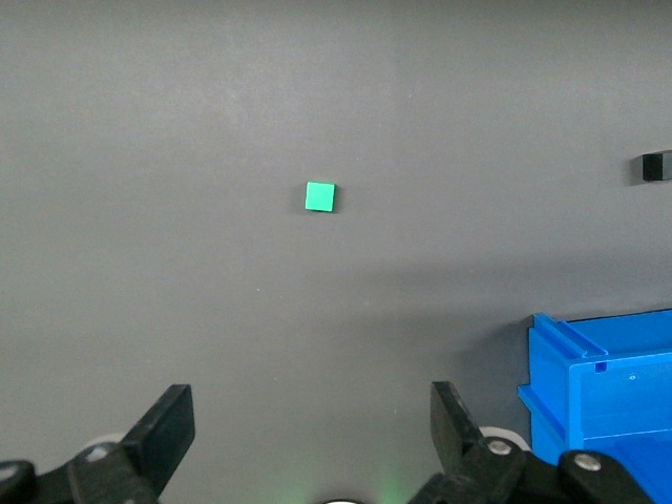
Need depth of the surface at (x=321, y=278) from the camera.
About 59.0 cm
Let me know the depth of the surface at (x=204, y=131).
About 54.5 cm
Is the surface at (x=176, y=368) less than 130 cm from the camera? (yes/no)
Yes
Tell me how far into the scene the surface at (x=511, y=217) sits, measured from the camera.
About 56.7 cm
